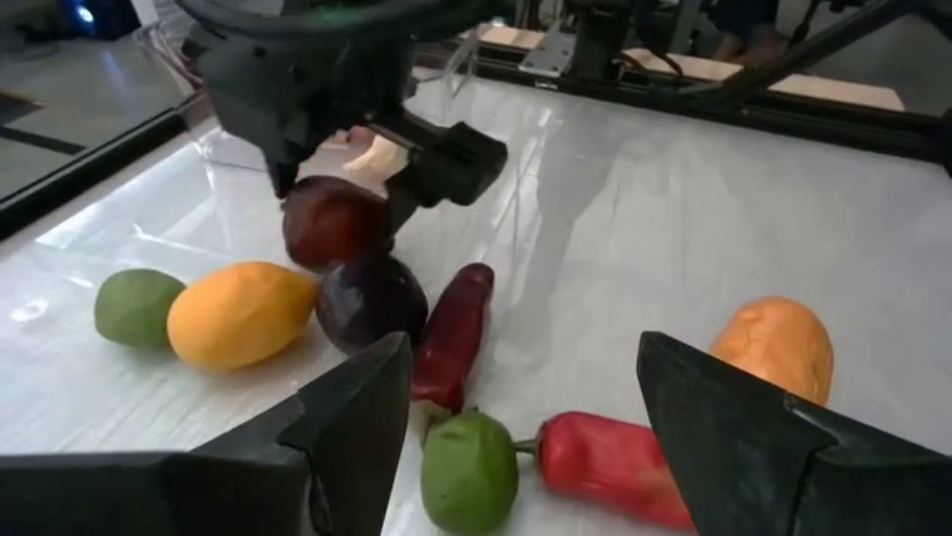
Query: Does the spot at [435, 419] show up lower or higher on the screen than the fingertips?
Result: lower
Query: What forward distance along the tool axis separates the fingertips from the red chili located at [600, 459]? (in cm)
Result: 8.7 cm
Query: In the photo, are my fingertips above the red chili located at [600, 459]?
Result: yes
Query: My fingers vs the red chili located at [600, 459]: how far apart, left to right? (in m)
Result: right 0.046 m
